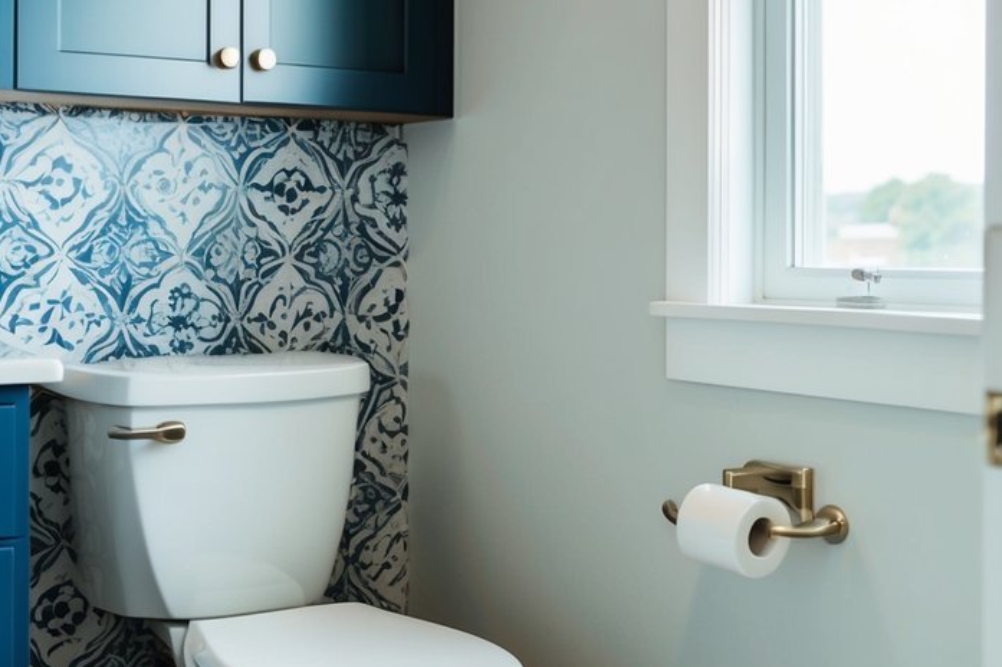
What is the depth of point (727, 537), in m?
1.697
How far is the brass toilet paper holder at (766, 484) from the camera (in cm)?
173.9
